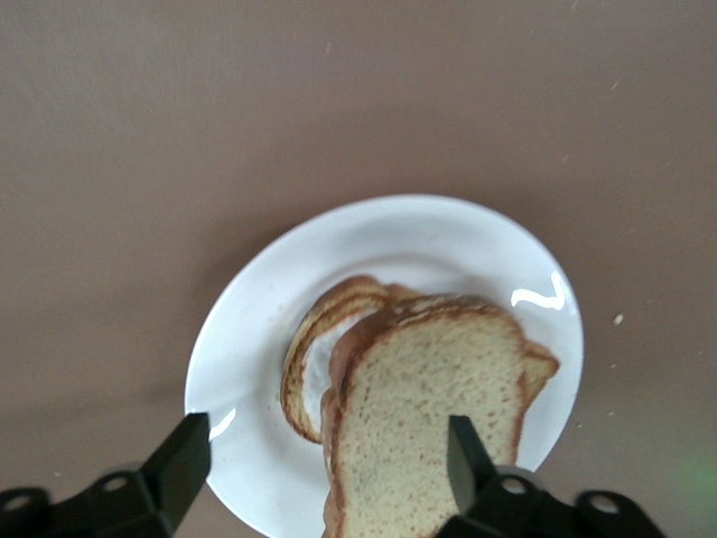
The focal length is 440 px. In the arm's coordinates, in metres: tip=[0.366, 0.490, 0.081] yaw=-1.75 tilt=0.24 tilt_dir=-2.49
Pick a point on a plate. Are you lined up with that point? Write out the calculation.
Plate: pixel (415, 240)
Where the gripper would land: (316, 348)
Error right in the image: about 0.052 m
Error up in the image: about 0.057 m
Image right, in the arm's axes = (cos(yaw), sin(yaw)) = (cos(-1.75), sin(-1.75)) = (-0.178, -0.984)
Image up, in the arm's axes = (-sin(yaw), cos(yaw)) = (0.984, -0.178)
Move = error right * image right + error up * image up = 0.052 * (-0.178, -0.984) + 0.057 * (0.984, -0.178) = (0.047, -0.061) m
Target = tip + move = (0.366, 0.490) + (0.047, -0.061) = (0.413, 0.429) m
Length of the move = sqrt(0.047^2 + (-0.061)^2) = 0.077 m
Lined up (within 0.02 m)? 0.077 >= 0.02, so no
